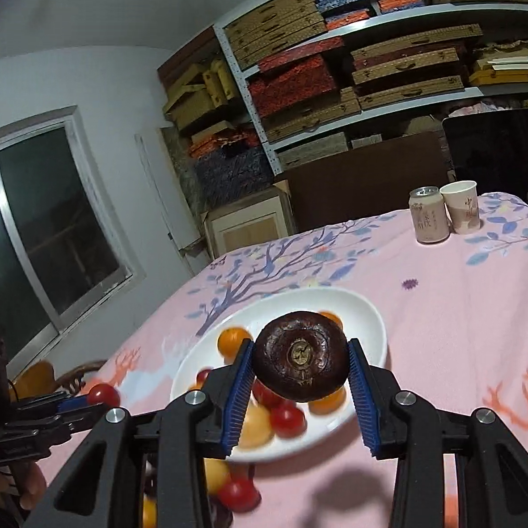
Between the white plate located at (361, 318) and the dark fruit located at (301, 356), the greater distance from the camera belongs to the white plate.
The dark fruit located at (301, 356) is roughly 40 mm across.
The estimated depth of the paper cup located at (460, 194) from the camera is 394 mm.
